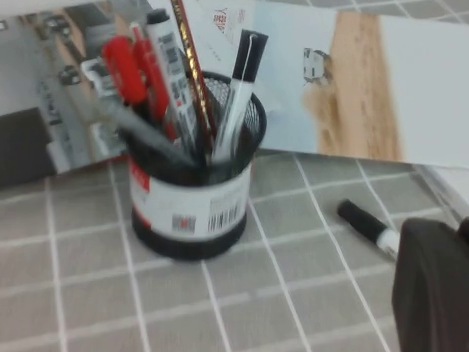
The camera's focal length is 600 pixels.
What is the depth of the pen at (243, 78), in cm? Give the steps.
Physical span ≈ 8.0 cm
Opposite edges: (224, 160), (255, 32)
Span in the image = √((255 − 224)² + (160 − 32)²) = 132 px
Depth = focal length × physical span ÷ span in the image = 600 × 8.0 ÷ 132 = 36.4 cm
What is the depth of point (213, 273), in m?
0.410
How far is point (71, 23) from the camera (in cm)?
57.9
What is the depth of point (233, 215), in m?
0.397
